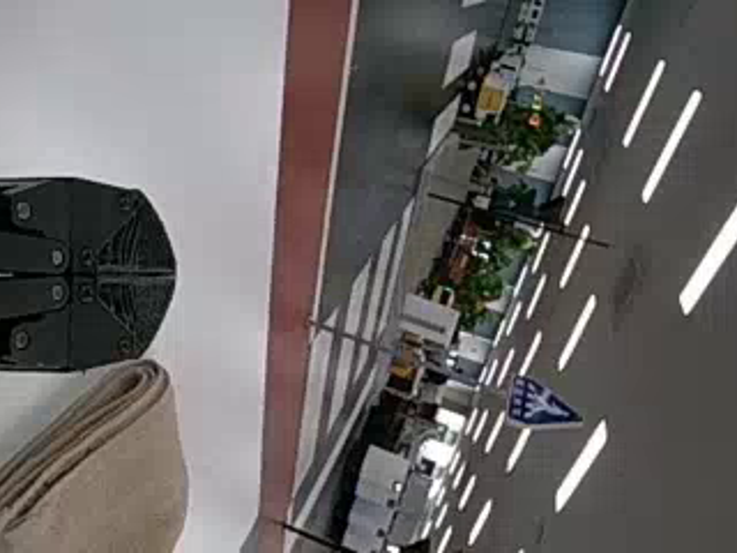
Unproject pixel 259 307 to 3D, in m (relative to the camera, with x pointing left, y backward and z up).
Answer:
(0.143, -0.640, -0.040)

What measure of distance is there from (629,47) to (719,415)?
9564 mm

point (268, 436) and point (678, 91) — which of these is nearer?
point (268, 436)

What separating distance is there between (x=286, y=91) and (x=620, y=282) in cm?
500.1

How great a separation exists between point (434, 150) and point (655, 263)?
3261 mm

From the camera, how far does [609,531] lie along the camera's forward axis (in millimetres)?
4151

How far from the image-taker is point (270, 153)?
545 mm

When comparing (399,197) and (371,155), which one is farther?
(399,197)

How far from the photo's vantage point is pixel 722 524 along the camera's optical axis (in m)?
2.833

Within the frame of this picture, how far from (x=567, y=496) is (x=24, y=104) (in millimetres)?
6007

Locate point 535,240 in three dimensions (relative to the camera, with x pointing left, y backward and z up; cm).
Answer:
(-455.3, -1394.9, 97.8)

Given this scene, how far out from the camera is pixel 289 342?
359.0 centimetres

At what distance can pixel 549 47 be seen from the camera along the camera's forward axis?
46.278ft

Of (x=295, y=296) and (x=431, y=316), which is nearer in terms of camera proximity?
(x=295, y=296)

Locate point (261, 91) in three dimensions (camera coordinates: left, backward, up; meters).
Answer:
(0.107, -0.489, 0.184)

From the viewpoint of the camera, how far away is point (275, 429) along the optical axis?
3.938 meters

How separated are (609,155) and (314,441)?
23.653 ft

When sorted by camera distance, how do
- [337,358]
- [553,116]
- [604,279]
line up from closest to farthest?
[337,358] < [604,279] < [553,116]

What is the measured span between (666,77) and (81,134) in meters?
8.268

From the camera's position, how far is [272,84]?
1.660ft

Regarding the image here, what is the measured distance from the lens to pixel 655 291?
15.913ft

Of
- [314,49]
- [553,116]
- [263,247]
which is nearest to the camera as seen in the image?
[263,247]

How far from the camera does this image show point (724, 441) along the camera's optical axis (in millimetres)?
3043
